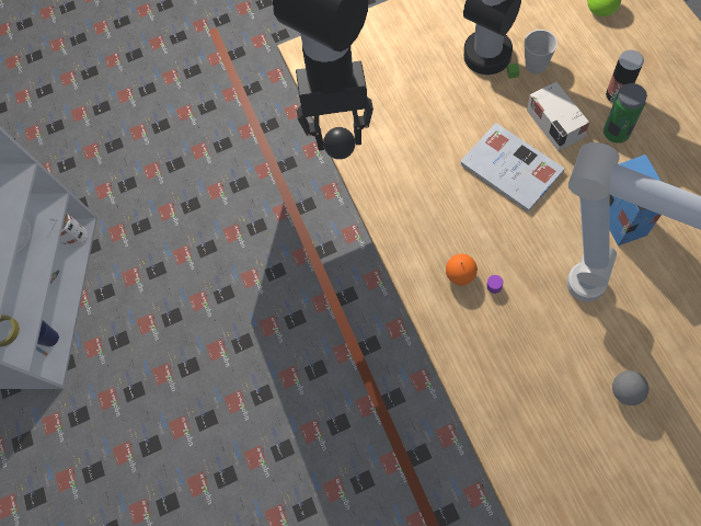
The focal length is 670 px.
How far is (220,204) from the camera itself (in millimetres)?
2417

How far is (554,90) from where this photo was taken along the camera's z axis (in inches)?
59.30

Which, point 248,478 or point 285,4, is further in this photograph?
point 248,478

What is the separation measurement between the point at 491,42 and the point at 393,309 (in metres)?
0.943

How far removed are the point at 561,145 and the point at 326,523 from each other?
1.253m

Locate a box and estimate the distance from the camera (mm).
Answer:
(558, 116), 1480 mm

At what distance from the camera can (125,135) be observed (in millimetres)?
2580

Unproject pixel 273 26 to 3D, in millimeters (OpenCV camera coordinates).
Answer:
(-305, -937, 2694)

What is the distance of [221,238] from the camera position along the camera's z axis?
2.365 m

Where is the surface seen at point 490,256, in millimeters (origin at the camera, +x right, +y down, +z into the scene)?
(302, -13, 1442)

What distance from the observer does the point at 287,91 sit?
8.422 feet

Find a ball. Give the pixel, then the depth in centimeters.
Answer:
[338,143], 116.7 centimeters

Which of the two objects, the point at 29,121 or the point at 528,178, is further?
the point at 29,121

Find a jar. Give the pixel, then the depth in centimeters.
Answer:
(624, 113), 140.0 centimeters

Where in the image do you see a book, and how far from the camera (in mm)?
[512,167], 1500 mm

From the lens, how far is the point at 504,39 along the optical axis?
161.0 cm

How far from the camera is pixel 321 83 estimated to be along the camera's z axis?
39.92 inches

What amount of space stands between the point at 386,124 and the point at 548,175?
400mm

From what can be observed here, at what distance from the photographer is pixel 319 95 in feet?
3.419

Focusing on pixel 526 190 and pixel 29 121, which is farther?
pixel 29 121

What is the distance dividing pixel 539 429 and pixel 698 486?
30.3 centimetres
